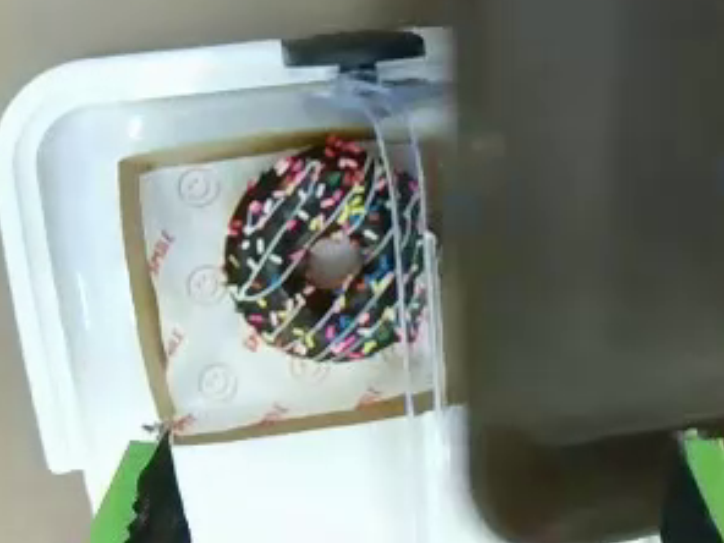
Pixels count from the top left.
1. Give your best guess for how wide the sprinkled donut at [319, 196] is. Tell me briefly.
About 0.082 meters.
